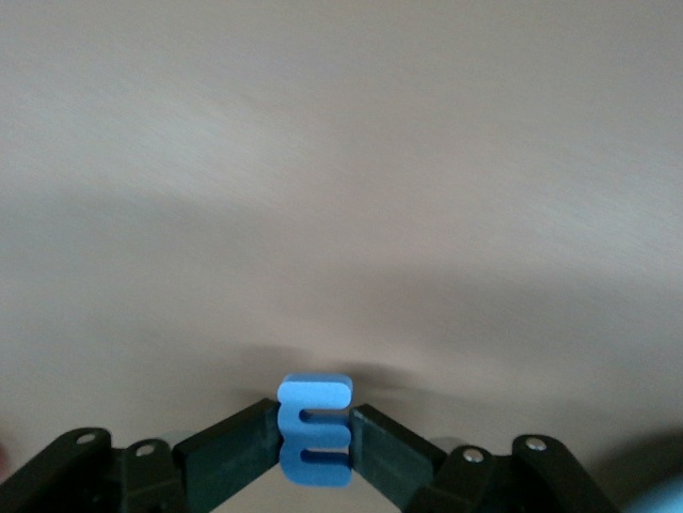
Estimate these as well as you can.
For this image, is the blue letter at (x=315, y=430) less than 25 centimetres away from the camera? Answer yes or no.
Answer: yes
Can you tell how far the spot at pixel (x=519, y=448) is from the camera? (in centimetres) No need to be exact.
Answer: 10
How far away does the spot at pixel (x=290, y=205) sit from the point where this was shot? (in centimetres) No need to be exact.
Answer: 17
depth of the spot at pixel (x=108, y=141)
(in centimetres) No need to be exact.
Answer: 17
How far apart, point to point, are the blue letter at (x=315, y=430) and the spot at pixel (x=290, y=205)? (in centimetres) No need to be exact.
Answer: 9
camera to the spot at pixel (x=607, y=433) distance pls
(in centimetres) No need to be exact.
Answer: 17
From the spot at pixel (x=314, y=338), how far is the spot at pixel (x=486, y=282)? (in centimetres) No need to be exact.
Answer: 7
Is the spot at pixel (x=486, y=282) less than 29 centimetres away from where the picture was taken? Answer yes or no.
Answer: yes
